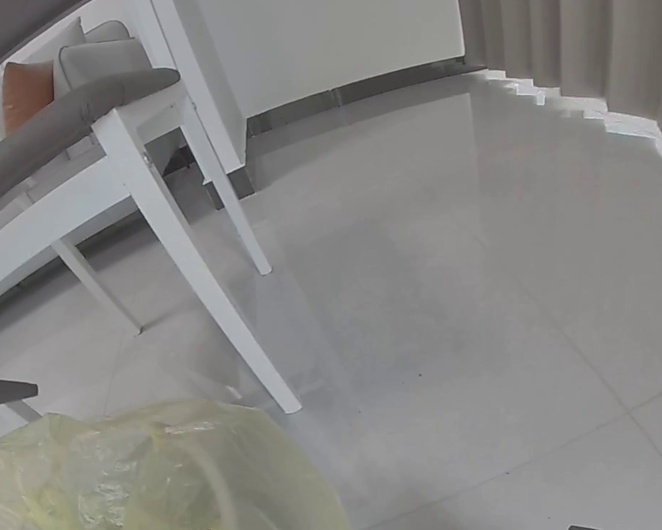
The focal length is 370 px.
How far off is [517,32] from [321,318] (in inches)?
58.08

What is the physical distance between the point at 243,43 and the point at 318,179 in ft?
3.09

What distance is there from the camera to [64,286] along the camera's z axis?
4.146ft

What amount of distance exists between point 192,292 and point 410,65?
1552 millimetres

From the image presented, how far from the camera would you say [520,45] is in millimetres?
1357

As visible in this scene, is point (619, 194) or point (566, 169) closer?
point (619, 194)

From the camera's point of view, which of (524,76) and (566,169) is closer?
(566,169)

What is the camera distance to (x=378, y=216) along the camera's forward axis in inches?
34.20

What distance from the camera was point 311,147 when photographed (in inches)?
56.58

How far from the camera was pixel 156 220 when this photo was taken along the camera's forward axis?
33.4cm

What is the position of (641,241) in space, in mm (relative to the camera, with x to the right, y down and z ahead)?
(570, -73, 561)

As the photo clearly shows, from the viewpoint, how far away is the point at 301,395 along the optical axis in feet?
1.74

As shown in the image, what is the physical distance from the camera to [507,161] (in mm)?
932

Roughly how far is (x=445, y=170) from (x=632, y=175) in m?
0.48

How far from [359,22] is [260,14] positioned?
438 millimetres

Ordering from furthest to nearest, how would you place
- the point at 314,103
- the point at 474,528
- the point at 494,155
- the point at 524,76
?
1. the point at 314,103
2. the point at 524,76
3. the point at 494,155
4. the point at 474,528

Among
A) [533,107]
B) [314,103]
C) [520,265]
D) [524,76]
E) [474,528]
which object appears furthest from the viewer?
[314,103]

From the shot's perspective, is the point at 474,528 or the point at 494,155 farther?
the point at 494,155

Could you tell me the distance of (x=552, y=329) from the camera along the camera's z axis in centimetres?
47.6

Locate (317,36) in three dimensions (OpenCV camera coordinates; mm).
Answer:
(-83, -1049, 1645)

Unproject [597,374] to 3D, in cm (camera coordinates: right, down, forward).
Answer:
(34.6, 12.9, 39.6)

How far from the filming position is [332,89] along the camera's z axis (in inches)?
70.45

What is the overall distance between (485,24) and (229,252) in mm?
1546
